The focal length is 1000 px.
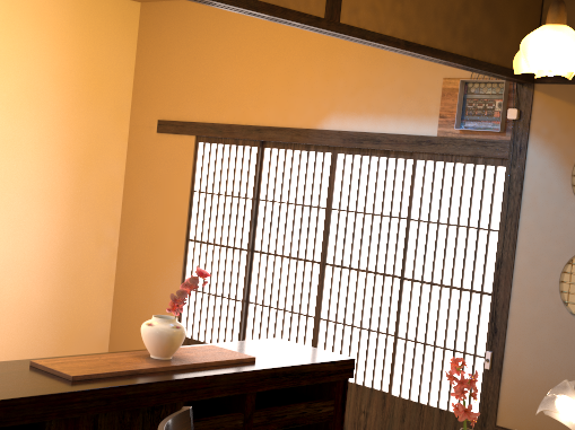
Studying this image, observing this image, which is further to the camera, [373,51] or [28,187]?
[28,187]

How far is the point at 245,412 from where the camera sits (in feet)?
13.7

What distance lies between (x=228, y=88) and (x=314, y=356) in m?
3.32

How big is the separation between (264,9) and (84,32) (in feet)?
13.1

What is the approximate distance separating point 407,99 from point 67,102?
278 cm

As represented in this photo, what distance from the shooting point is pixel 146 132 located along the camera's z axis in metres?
8.09

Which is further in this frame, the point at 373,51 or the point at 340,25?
the point at 373,51

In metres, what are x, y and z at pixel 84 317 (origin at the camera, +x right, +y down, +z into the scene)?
(-1.66, 0.84, 8.08)

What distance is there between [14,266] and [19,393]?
4.34 m

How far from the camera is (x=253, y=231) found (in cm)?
735

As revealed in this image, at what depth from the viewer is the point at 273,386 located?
427 cm

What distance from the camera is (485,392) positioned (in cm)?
606

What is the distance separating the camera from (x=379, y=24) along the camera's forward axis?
475cm

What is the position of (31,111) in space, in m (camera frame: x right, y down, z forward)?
(-1.95, -0.79, 7.47)

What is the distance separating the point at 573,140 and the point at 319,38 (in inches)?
78.2

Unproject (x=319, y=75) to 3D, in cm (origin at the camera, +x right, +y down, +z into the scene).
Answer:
(21, -97, 695)

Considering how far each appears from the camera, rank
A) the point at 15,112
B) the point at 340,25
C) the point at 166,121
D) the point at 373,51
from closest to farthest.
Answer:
the point at 340,25
the point at 373,51
the point at 15,112
the point at 166,121

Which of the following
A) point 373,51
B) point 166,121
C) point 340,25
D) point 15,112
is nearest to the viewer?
point 340,25

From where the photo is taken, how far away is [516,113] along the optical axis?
19.5 feet

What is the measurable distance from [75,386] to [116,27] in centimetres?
501

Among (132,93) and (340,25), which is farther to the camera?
(132,93)

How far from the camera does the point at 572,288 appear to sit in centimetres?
679

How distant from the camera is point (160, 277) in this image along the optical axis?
7921mm
